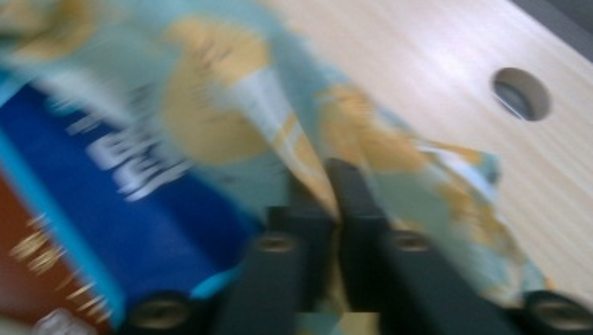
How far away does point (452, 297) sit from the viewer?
57mm

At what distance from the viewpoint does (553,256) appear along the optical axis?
22.5cm

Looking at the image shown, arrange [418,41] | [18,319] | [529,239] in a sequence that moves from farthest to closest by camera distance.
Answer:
[418,41]
[529,239]
[18,319]

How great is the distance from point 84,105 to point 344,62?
0.176 metres

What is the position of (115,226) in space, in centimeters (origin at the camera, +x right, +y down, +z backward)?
(-6.2, 2.0, -11.8)

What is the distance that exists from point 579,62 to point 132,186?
1.186 ft

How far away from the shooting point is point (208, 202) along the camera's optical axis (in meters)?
0.128

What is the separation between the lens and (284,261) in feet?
0.211

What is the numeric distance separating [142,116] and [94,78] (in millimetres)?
28

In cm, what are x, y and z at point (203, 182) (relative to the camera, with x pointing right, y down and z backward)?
(-3.5, 0.6, -13.0)

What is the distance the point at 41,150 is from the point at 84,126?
0.017 m

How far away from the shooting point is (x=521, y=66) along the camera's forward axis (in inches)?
11.28

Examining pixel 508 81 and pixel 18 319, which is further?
pixel 508 81

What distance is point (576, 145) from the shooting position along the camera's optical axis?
264 millimetres

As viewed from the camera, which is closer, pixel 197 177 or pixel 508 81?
pixel 197 177

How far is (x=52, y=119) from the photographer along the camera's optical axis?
0.445 feet

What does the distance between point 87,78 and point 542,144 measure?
0.955 feet

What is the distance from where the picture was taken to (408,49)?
0.272 meters

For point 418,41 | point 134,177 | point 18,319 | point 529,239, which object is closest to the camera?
point 18,319

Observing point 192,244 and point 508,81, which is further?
point 508,81

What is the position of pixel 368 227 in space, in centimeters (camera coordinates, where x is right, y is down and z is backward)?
(1.6, 1.3, -7.8)

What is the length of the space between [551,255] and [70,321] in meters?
0.260

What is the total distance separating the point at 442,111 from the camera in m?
0.254
